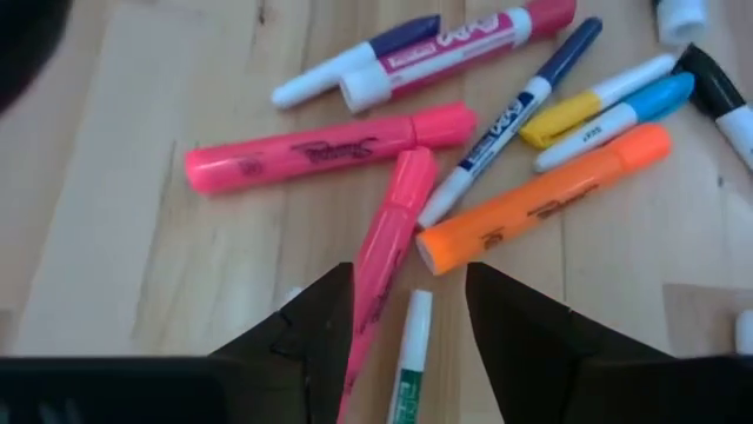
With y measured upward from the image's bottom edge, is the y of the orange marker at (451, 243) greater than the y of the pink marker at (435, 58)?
no
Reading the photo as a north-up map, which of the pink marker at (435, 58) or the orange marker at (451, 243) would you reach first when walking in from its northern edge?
the pink marker
